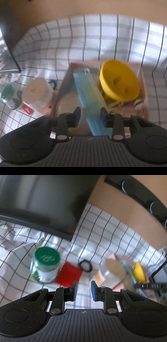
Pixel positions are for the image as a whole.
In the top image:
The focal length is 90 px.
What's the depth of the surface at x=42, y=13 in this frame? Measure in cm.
24.3 cm
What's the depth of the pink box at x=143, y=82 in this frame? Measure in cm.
17.8 cm
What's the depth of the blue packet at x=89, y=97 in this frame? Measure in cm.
16.9 cm
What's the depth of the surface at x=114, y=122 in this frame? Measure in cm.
7.3 cm
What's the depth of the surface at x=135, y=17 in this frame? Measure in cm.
18.3 cm
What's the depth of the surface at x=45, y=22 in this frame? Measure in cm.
26.9 cm
